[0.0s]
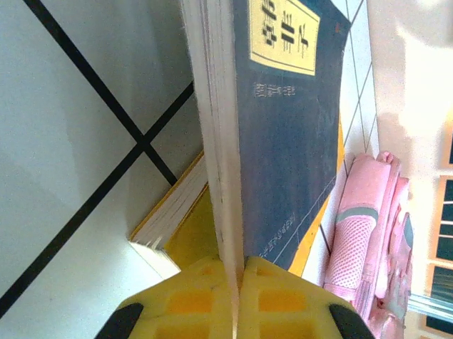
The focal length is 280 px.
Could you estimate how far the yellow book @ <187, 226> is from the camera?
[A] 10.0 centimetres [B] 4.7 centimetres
A
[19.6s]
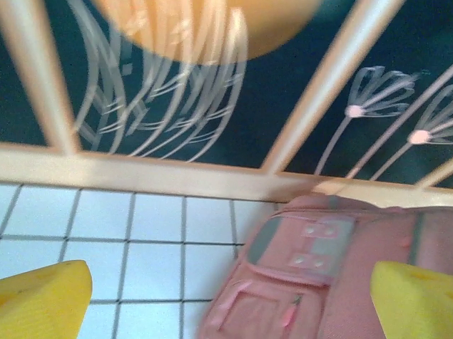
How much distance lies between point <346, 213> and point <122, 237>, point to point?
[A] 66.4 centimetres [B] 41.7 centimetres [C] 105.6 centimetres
B
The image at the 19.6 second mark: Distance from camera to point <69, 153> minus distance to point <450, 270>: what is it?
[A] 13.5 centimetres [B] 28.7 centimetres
A
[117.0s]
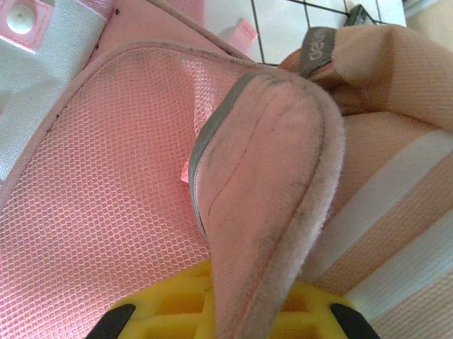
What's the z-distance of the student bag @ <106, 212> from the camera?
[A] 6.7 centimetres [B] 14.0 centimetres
B
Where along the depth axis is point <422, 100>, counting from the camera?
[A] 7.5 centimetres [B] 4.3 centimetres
A
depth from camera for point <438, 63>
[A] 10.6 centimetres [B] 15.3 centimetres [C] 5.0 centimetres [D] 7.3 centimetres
D
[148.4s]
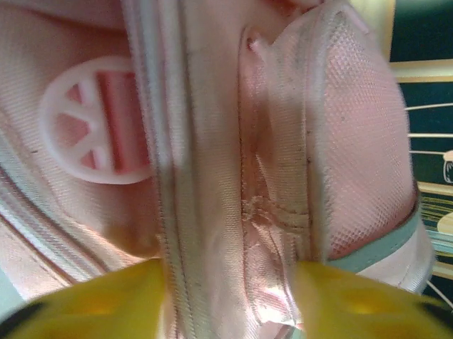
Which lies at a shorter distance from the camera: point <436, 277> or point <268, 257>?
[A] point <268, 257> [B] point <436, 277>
A
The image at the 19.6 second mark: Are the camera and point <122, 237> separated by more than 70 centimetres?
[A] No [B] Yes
A
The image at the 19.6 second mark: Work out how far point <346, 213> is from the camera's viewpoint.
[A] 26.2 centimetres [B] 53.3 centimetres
B
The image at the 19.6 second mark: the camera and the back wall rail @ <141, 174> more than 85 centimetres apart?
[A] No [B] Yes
A
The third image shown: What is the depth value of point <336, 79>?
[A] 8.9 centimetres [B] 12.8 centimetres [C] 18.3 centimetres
A
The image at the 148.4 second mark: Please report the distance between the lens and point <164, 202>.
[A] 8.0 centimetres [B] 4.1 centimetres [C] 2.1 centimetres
A
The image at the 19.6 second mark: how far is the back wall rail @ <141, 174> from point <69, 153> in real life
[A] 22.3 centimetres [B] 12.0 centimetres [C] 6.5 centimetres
B
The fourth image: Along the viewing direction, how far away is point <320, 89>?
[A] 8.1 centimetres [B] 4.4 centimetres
A
